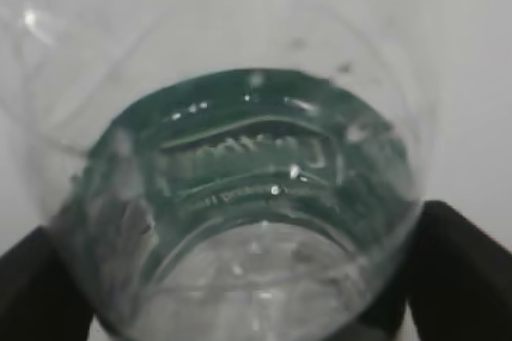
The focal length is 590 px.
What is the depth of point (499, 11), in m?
0.28
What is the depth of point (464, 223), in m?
0.10
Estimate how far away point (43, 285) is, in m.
0.09
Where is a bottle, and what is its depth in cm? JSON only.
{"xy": [211, 26], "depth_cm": 28.7}
